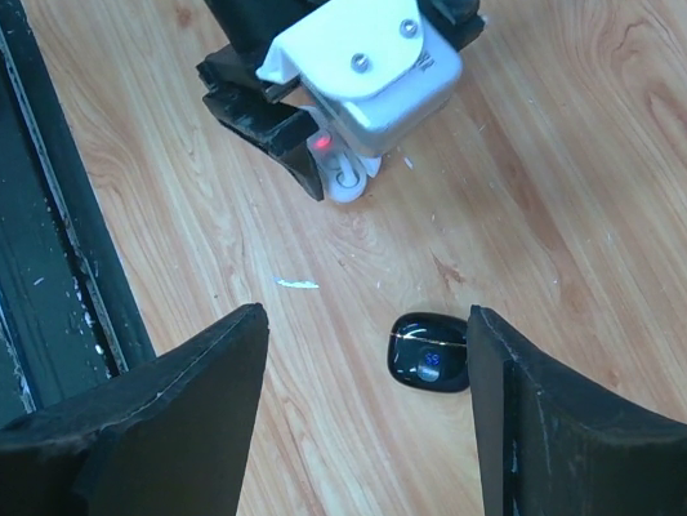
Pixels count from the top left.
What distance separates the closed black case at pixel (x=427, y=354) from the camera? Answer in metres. It's roughly 0.314 metres from the lens.
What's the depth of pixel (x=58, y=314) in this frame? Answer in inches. About 16.2 inches from the camera.
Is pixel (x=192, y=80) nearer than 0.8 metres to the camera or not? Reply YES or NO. YES.
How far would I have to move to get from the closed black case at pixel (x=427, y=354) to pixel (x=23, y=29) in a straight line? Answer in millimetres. Roughly 404 millimetres.
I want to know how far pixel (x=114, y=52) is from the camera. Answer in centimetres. I'd estimate 41.7 centimetres.
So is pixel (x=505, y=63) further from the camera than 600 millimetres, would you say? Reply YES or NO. NO.
